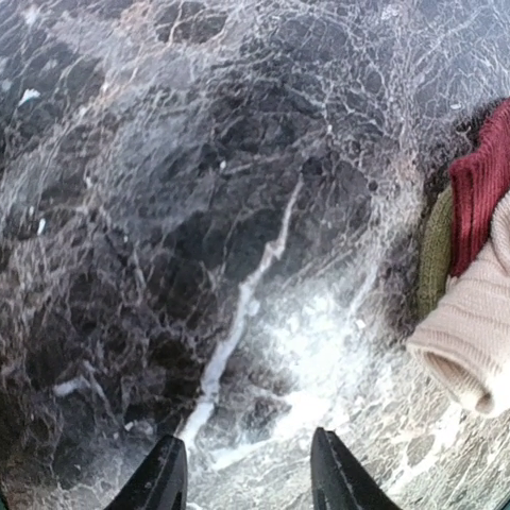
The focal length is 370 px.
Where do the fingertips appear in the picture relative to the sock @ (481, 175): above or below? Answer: Below.
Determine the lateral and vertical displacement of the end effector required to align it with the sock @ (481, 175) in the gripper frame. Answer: 0.074m right; 0.071m up.
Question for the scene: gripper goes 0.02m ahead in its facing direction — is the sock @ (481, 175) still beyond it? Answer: Yes.
